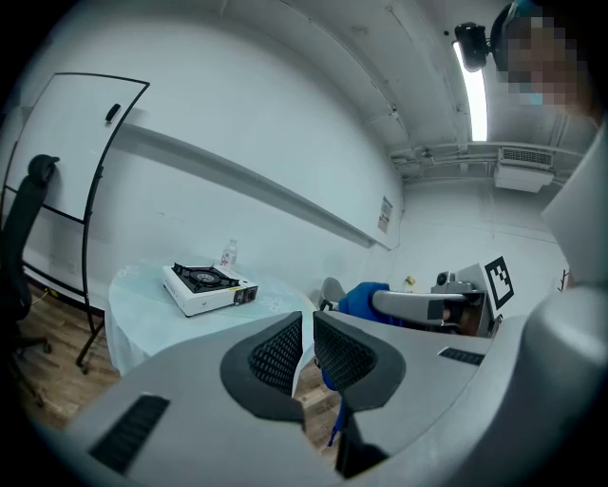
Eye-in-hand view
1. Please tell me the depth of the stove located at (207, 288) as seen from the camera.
16.9 in
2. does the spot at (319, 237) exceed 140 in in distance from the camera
no
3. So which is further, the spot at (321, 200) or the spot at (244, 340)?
the spot at (321, 200)
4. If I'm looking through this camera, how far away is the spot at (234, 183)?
40.0 in
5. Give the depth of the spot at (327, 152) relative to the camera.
51.9 in
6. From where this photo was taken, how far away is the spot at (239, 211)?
42.6 in
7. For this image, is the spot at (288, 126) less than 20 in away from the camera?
no
